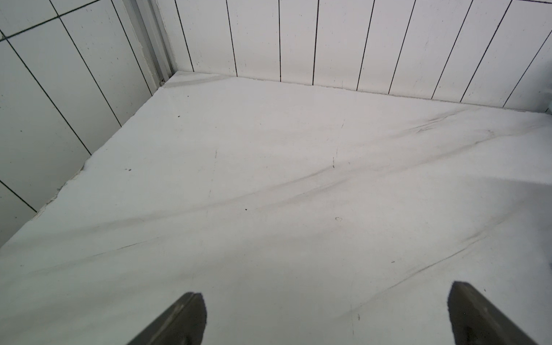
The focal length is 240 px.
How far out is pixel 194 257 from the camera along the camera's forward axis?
208mm

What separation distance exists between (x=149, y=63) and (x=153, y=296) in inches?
13.05

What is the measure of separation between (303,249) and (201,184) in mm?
118

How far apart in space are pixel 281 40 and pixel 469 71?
286 millimetres

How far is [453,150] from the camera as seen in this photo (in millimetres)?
275

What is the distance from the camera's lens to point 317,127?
30.9cm

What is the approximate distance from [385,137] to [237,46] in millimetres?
263

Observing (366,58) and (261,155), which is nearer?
(261,155)

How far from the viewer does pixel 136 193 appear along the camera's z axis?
9.96 inches

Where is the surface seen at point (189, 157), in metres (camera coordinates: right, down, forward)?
(-0.090, -0.015, 0.281)

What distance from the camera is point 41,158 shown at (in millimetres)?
287

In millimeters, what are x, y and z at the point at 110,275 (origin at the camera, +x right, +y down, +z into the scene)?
(-118, 70, 203)

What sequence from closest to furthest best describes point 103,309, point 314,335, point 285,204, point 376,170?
point 314,335
point 103,309
point 285,204
point 376,170

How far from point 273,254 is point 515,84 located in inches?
17.03

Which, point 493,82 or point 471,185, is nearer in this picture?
point 471,185

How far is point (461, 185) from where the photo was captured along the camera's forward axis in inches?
9.38

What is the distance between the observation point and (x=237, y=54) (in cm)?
39.7

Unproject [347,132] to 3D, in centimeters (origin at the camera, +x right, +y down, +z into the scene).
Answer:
(9.3, -4.8, 30.2)

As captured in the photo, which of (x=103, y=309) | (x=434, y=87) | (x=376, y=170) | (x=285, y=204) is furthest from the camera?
(x=434, y=87)

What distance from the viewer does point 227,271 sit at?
0.652ft

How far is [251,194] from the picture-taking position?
0.244 m

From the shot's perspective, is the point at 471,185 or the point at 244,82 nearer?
the point at 471,185

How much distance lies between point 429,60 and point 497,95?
0.134 m
